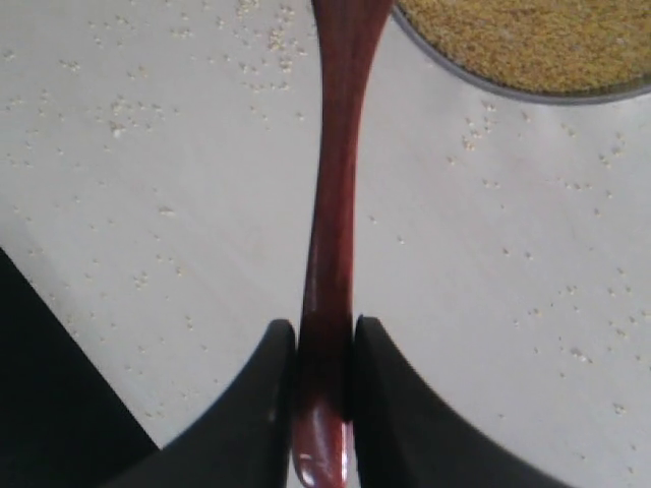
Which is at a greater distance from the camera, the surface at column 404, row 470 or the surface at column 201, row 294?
The surface at column 201, row 294
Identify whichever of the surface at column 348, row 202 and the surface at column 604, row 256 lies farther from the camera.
The surface at column 604, row 256
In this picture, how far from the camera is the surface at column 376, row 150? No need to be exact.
9 inches
